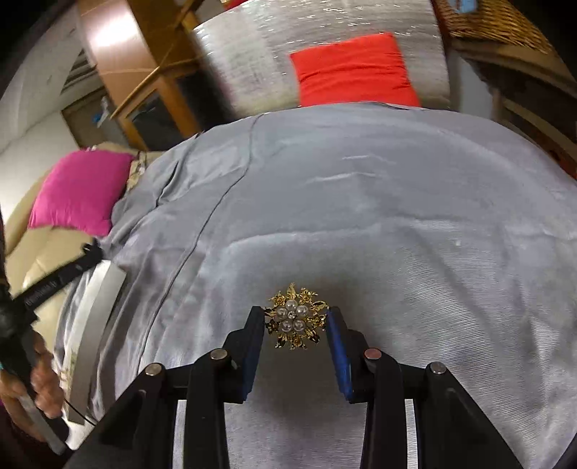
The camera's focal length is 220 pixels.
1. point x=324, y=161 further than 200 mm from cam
yes
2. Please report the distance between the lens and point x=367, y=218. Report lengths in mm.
Approximately 233 mm.
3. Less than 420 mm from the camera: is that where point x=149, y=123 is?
no
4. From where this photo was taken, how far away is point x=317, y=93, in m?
Estimated at 0.595 m.
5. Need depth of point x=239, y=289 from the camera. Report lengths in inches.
The camera is 9.3 in from point x=239, y=289.
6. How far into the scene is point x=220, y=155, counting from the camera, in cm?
I'd estimate 52.8 cm.
